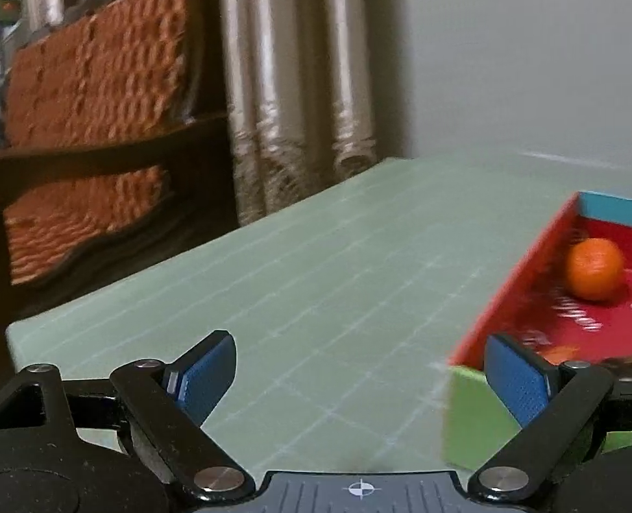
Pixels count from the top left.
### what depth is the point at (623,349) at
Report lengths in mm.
Roughly 249 millimeters.

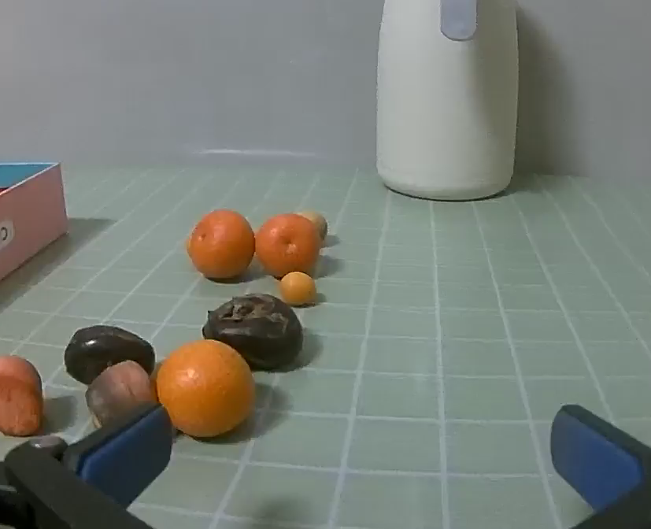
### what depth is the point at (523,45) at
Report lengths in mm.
Roughly 573 millimeters.

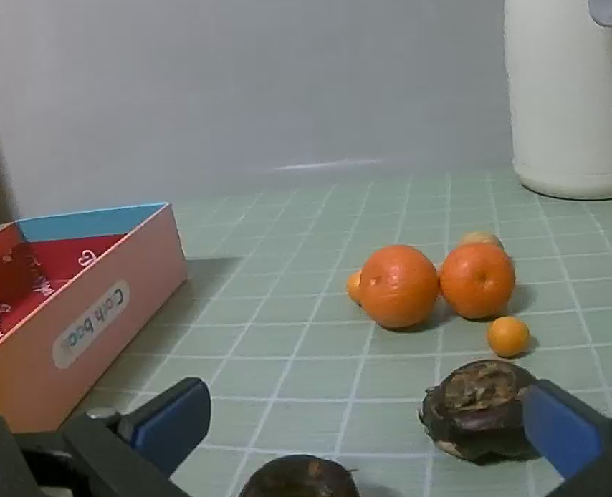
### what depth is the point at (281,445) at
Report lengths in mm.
Roughly 215 millimeters.

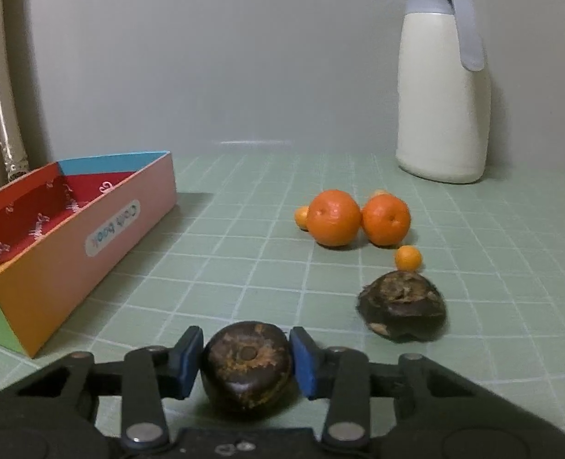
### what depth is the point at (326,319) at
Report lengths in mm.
Roughly 194 millimeters.

